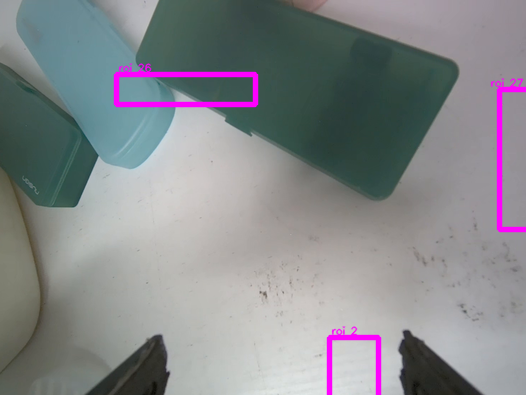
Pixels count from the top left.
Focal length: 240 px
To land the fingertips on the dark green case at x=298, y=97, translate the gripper 1.0 cm right, 8.2 cm up and 8.4 cm forward.
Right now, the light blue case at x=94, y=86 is 23.4 cm from the gripper tips.
